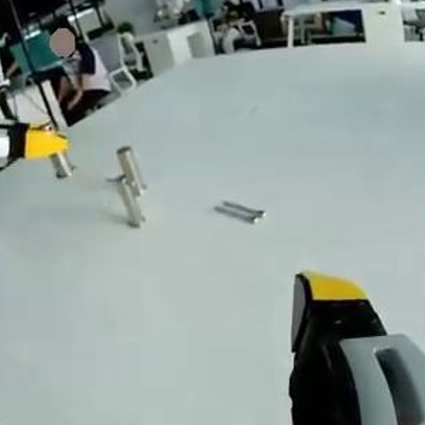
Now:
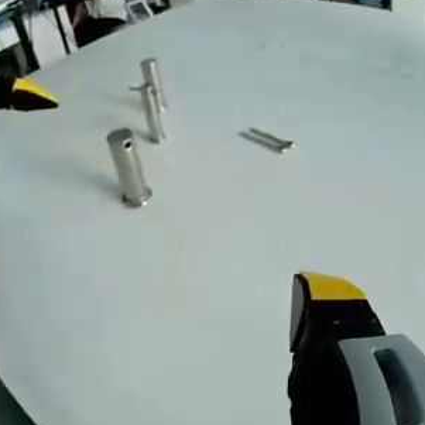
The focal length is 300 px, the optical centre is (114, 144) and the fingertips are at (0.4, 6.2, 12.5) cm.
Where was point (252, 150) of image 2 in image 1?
[227, 224]
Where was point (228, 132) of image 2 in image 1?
[203, 208]
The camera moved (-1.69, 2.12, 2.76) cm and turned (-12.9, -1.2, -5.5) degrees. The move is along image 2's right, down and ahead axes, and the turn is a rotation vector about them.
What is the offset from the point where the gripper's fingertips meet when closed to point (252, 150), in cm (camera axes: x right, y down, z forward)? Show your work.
Same point in image 1: (227, 224)
Lens distortion: too large to triangulate
Estimated depth ≈ 26.2 cm
Right of the camera ≈ 13.1 cm
Down from the camera ≈ 0.6 cm
From the fingertips = (right, down, depth) - fingertips = (13.1, 0.6, 26.2) - (0.4, 6.2, 12.5) = (12.7, -5.6, 13.7) cm
Would closing now pinch that exact spot? no
